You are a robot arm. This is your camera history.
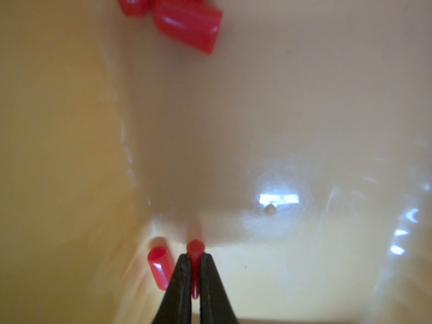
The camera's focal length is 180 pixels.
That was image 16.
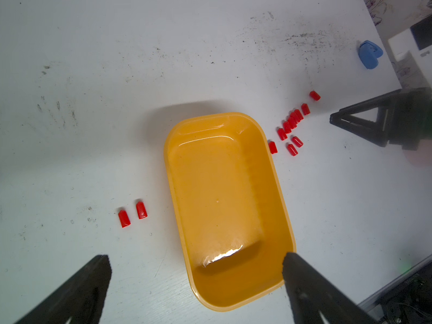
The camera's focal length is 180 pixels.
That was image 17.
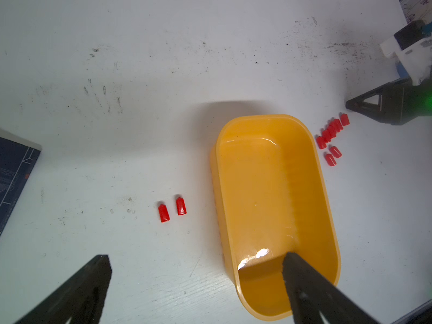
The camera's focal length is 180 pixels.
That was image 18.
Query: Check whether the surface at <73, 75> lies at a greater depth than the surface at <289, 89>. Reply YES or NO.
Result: NO
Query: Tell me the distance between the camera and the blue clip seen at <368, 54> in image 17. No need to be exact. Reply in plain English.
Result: I'd estimate 51 cm.
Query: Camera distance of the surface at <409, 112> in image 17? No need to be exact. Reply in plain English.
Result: Depth: 27 cm.
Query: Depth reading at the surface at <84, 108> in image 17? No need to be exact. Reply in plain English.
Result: Roughly 27 cm from the viewpoint.
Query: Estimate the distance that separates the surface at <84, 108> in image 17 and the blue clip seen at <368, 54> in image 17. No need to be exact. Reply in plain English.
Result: I get 68 cm.
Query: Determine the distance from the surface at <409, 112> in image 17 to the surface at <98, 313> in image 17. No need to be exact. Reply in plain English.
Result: They're about 38 cm apart.
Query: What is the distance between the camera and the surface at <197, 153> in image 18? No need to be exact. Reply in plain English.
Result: Roughly 30 cm.
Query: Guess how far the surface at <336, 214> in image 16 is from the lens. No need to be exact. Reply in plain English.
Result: Estimated at 10 cm.
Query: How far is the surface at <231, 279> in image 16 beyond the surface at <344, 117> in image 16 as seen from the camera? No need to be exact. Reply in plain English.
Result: It's 4 cm farther away.
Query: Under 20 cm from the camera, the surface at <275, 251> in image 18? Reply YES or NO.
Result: NO
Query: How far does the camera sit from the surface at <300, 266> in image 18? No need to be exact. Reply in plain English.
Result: 9 cm, roughly.
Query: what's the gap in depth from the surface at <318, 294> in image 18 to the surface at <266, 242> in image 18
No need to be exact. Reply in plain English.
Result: About 24 cm.
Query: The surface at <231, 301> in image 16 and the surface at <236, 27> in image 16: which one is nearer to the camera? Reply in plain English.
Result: Pretty sure it's the surface at <236, 27> in image 16.
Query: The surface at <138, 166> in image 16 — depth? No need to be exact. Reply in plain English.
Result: That's 9 cm.
